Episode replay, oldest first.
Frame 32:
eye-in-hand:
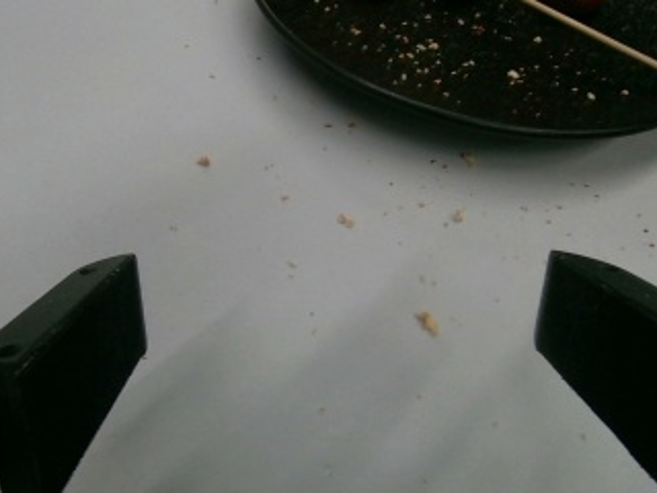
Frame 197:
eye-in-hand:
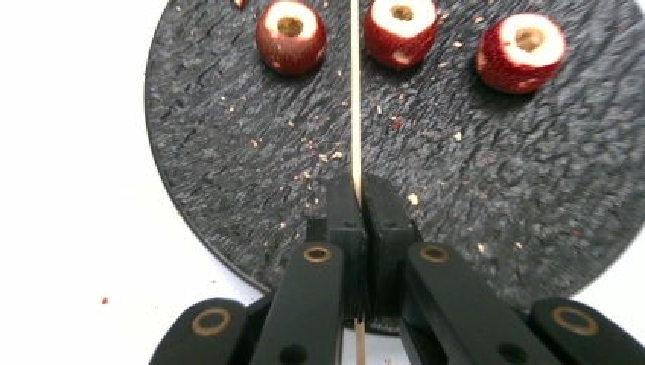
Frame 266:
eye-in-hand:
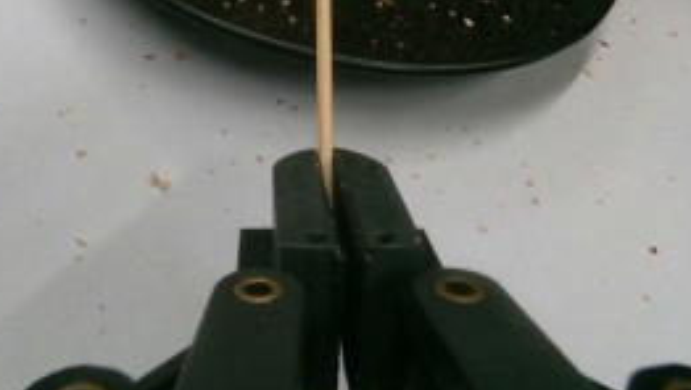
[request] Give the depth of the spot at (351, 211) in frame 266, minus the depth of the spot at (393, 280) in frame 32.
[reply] -2.1 inches
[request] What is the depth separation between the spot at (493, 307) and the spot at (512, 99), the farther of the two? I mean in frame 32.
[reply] 1.3 inches
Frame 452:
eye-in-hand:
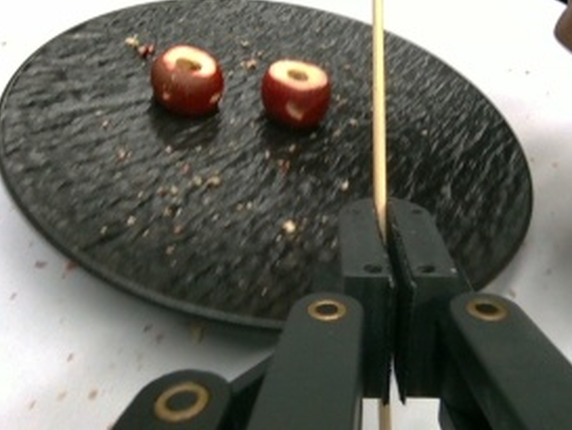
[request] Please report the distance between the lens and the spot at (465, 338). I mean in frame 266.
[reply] 2.6 inches
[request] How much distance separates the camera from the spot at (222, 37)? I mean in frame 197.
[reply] 5.8 inches
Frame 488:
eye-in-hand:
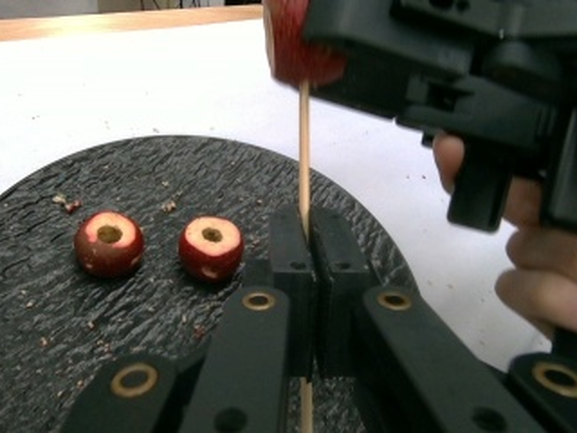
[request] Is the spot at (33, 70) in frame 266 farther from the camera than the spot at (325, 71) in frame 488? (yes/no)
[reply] yes
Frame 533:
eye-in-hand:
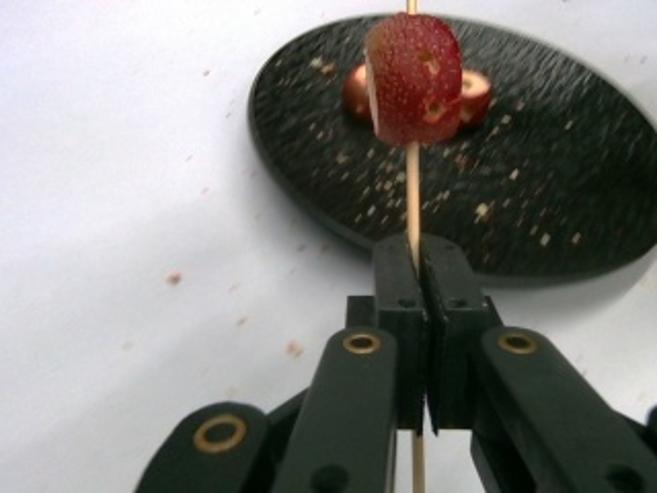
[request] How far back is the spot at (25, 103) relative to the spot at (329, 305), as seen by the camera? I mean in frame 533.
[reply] 2.7 inches
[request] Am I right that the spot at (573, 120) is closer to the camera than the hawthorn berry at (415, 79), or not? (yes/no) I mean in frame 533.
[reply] no
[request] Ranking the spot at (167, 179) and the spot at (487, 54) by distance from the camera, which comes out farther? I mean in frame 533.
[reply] the spot at (487, 54)
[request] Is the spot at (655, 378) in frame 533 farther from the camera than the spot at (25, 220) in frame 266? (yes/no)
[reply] yes
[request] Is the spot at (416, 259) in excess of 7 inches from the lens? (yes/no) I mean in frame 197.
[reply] no
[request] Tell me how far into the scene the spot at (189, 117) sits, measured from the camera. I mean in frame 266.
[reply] 6.2 inches
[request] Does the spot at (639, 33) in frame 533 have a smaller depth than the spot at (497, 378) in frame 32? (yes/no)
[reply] no
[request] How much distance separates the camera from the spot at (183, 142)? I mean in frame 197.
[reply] 5.0 inches
